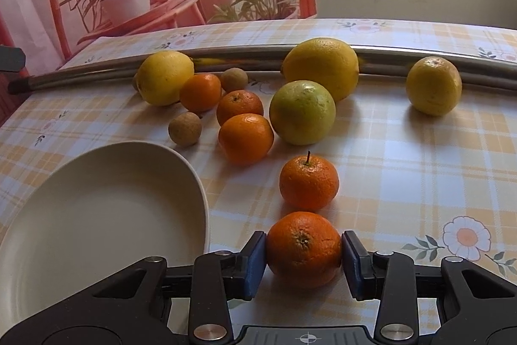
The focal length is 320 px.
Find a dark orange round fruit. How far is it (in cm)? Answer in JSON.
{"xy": [303, 244], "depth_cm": 12.5}
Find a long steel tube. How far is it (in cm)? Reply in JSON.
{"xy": [376, 60], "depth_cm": 27.8}
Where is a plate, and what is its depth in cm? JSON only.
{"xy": [121, 204], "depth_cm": 21.3}
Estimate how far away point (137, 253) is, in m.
0.183
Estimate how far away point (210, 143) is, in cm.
25.4
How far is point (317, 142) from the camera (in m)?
0.239
